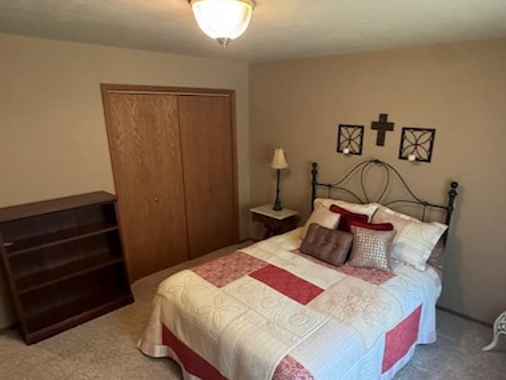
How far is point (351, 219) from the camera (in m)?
2.93
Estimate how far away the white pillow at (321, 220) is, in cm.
298.0
